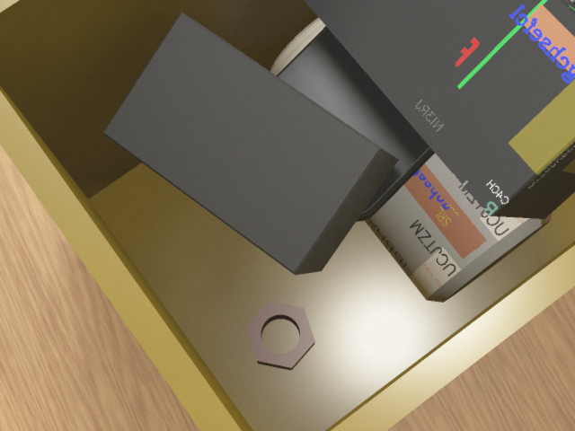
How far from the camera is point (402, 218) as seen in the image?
18.54 inches

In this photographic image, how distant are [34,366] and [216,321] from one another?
3.96 inches

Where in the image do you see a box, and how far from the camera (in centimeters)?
[249, 147], 35.9 centimeters

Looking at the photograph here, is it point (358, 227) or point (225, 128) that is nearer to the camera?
point (225, 128)

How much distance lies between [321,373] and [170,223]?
11.8cm

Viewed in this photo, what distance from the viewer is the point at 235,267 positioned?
1.745 ft

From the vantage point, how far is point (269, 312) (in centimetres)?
50.9

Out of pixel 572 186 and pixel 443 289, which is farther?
pixel 443 289

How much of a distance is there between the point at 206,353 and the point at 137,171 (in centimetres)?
11.0

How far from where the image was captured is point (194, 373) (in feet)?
0.994

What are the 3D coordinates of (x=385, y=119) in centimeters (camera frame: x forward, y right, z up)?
(40.5, 4.1, 4.0)

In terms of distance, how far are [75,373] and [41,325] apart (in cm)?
3.3

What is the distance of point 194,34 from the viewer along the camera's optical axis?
365mm

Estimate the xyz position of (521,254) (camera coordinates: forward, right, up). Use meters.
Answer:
(0.534, 0.129, -0.022)

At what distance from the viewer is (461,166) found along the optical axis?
36.0 cm

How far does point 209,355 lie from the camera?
52.0cm

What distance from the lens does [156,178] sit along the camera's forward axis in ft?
1.785
